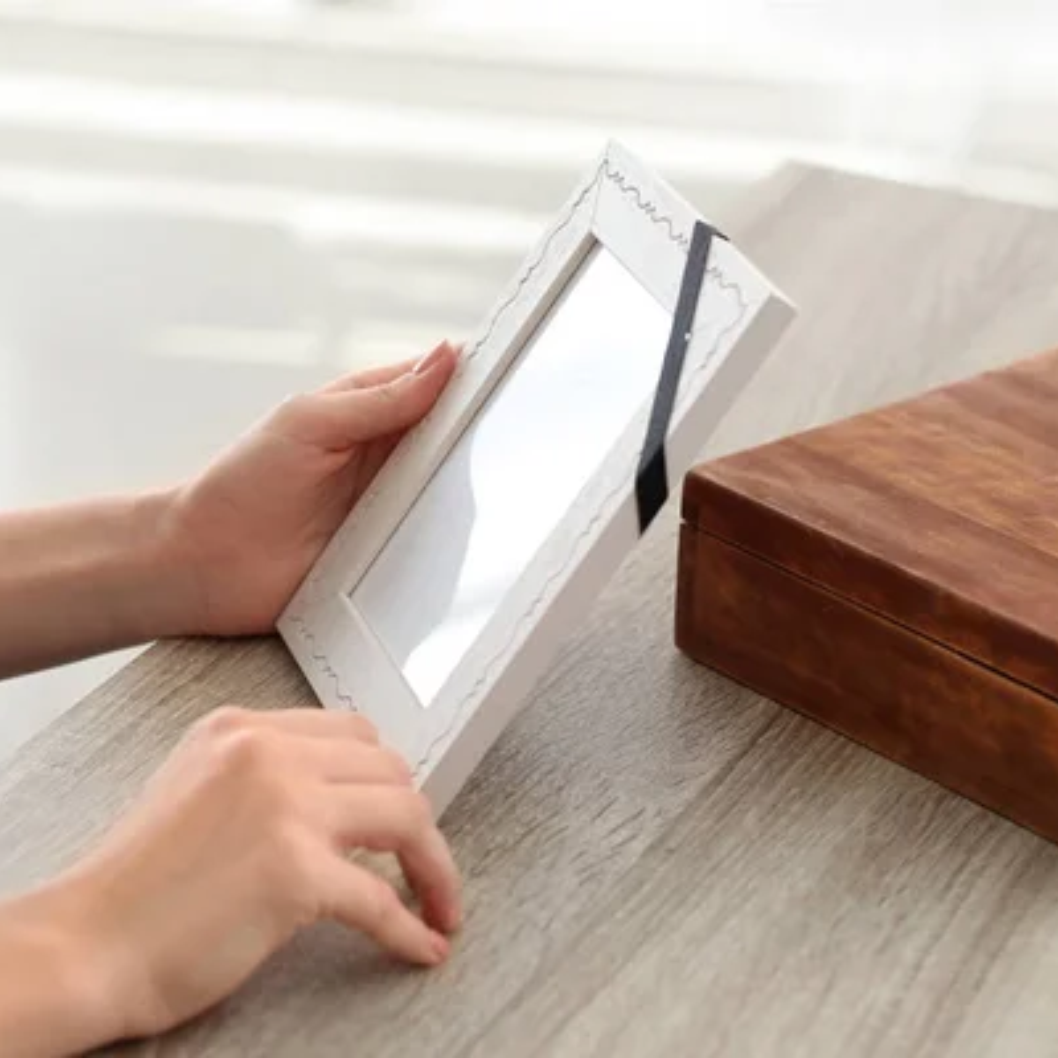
<question>What's the camera depth reading for the black mourning ribbon @ <670, 382>, in cm? Digits only.</question>
<answer>116.9</answer>
<question>Distance of the point at <300, 776> from the lens, in cm? Digits only.</question>
<answer>112.9</answer>
<question>Where along the depth axis is the point at <733, 482>, counting from the camera, in cm? Digits only.</question>
<answer>125.9</answer>
<question>Where along the depth axis is the point at <281, 585>, counting from the camera, in cm? Digits only.</question>
<answer>131.5</answer>
<question>how far the black mourning ribbon @ <670, 382> from the point at <733, 482>
I need it in cm. Digits only.</question>
<answer>9.8</answer>
